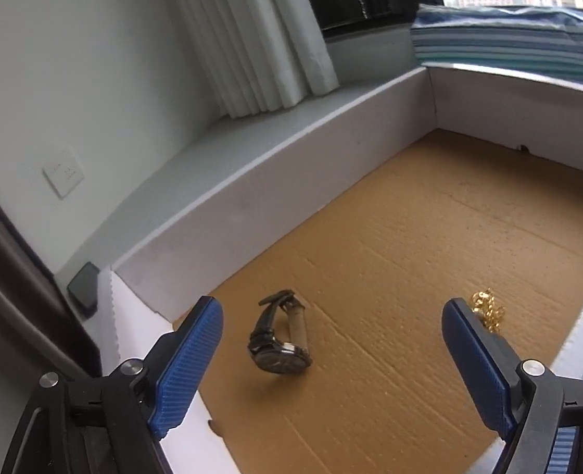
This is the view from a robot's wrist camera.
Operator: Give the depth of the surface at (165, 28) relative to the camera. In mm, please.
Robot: around 688 mm
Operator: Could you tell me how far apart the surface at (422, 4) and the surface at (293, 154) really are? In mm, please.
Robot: around 561 mm
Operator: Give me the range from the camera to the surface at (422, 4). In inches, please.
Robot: around 21.1 in
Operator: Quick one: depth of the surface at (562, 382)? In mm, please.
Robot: around 56 mm
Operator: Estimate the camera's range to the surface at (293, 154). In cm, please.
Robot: around 32.1 cm
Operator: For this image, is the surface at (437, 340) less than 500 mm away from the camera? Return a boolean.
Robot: true
